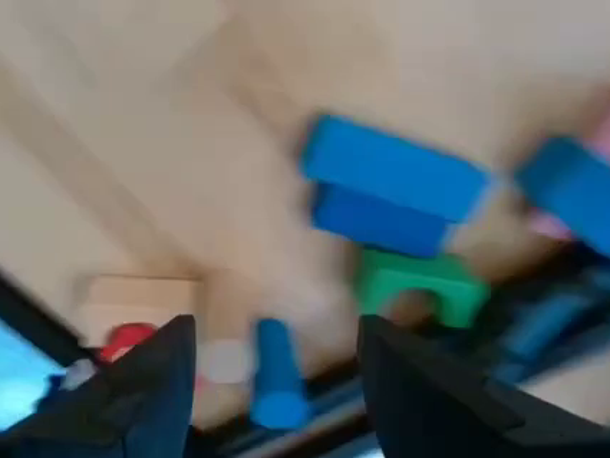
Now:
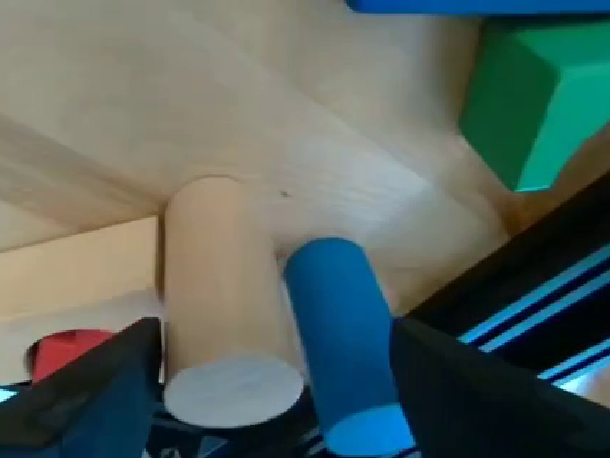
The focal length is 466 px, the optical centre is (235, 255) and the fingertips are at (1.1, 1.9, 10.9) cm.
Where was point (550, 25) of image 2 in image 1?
[381, 251]
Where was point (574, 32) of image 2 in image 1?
[388, 256]
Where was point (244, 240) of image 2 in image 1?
[239, 307]
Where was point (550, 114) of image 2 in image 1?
[374, 284]
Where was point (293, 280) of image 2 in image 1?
[260, 332]
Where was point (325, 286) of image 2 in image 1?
[272, 339]
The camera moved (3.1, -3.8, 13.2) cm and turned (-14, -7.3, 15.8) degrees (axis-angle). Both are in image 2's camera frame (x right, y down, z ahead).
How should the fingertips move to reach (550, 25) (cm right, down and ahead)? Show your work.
Match in image 1: (381, 251)
Lens distortion: small
Without the rotation = (381, 251) rotated by (14, 7.3, -15.8) degrees = (433, 80)
Disparity in x = 433 − 550 = -117 px
Pixels from centre = 433 − 235 = 198 px
Depth = (focal length × move right − pixels from centre × move ahead) ÷ disparity = (466 × 3.1 − 198 × 13.2) ÷ (-117) = (1444.6 − 2613.6) ÷ (-117) = -1169 ÷ (-117) = 10.0 cm
Right of the camera ≈ 6.9 cm
Down from the camera ≈ -5.0 cm
From the fingertips = (right, down, depth) − fingertips = (6.9, -5.0, 10.0) − (1.1, 1.9, 10.9) = (5.8, -6.9, -0.9) cm
Between the fingers? no
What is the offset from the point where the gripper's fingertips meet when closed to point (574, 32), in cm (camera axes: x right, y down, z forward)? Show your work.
Match in image 1: (388, 256)
Lens distortion: small
Without the rotation = (388, 256) rotated by (14, 7.3, -15.8) degrees = (442, 83)
Disparity in x = 442 − 574 = -132 px
Pixels from centre = 442 − 235 = 207 px
Depth = (focal length × move right − pixels from centre × move ahead) ÷ disparity = (466 × 3.1 − 207 × 13.2) ÷ (-132) = (1444.6 − 2732.4) ÷ (-132) = -1287.8 ÷ (-132) = 9.8 cm
Right of the camera = (x − centre x) × depth ÷ focal length = (574 − 235) × 9.8 ÷ 466 = 7.1 cm
Down from the camera = (y − centre y) × depth ÷ focal length = (32 − 255) × 9.8 ÷ 466 = -4.7 cm
From the fingertips = (right, down, depth) − fingertips = (7.1, -4.7, 9.8) − (1.1, 1.9, 10.9) = (6.0, -6.6, -1.1) cm
Between the fingers? no
